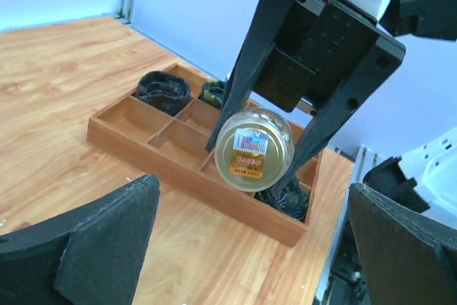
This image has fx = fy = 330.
Which way should I jog the tool to line it up with the large wooden divided tray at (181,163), left or right?
A) left
B) right
A
How far past the fingertips, in the pointing direction, is the bottle?
A) 0.5 in
B) 1.2 in
B
Along the gripper's forward direction, how far do the fingertips have left to the large wooden divided tray?
A) 13.1 in
B) 7.5 in
B
